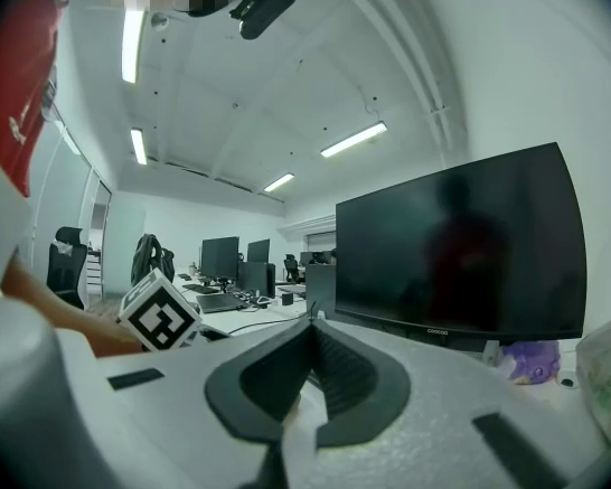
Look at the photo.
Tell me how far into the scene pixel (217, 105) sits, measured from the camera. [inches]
approx. 82.2 in

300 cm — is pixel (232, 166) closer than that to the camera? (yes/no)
no

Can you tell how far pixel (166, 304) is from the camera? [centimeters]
approx. 14.7 cm

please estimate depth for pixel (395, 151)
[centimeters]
approx. 282.8 cm

